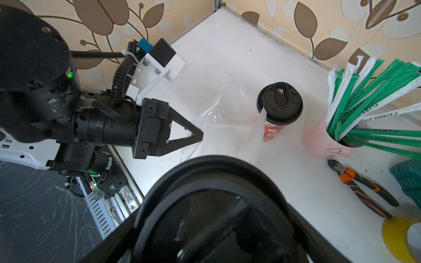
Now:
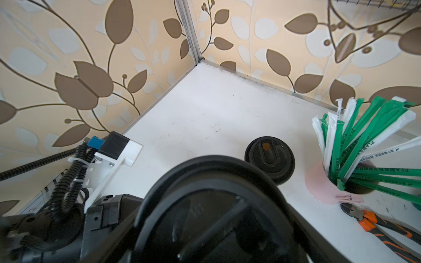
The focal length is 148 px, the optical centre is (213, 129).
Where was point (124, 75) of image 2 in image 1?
[141, 4]
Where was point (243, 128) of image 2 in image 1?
[255, 84]
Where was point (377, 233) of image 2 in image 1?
[351, 185]
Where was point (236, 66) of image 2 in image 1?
[259, 19]
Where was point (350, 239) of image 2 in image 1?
[328, 187]
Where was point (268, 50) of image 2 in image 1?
[298, 3]
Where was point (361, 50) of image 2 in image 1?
[396, 17]
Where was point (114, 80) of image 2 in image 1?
[130, 8]
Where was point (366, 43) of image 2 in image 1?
[405, 8]
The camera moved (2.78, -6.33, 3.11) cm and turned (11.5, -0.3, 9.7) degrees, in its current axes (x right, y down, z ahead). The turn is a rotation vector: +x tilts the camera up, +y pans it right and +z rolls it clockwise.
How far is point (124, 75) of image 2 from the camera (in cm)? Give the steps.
Match in image 1: (141, 4)
Lens distortion: small, but non-square pixels can throw off triangulation
Estimated depth ~ 57.9 cm
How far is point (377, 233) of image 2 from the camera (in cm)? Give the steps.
Match in image 1: (351, 185)
Lens distortion: small, but non-square pixels can throw off triangulation
Estimated depth ~ 31.0 cm
